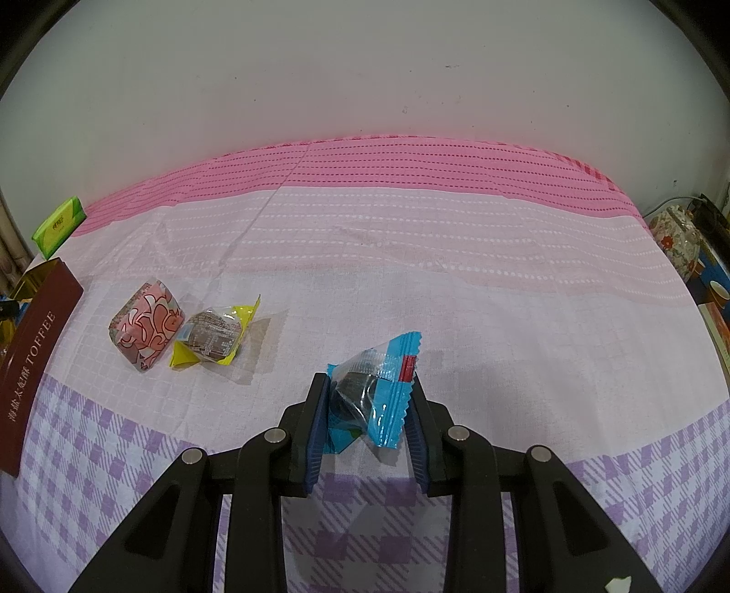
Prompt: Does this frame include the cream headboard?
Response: no

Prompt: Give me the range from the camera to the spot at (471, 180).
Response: 237 mm

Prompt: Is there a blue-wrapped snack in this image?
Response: yes

